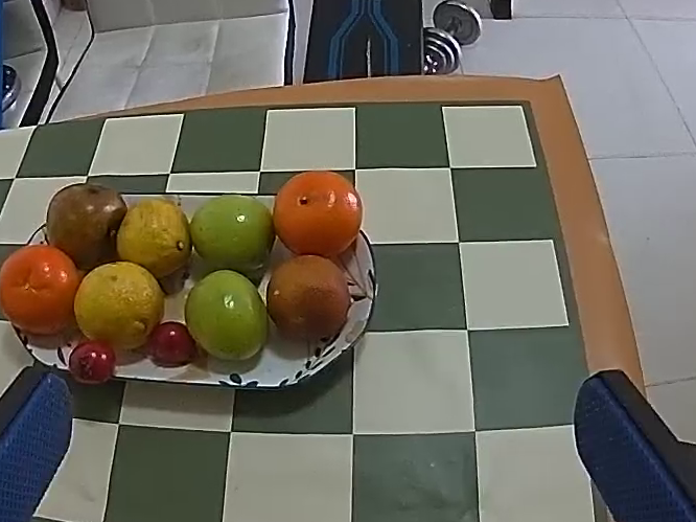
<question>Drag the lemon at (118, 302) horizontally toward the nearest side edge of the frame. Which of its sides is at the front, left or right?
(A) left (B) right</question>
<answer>A</answer>
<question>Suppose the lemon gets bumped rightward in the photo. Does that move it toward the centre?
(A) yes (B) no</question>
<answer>A</answer>
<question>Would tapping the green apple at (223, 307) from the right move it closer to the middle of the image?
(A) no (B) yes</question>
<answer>A</answer>
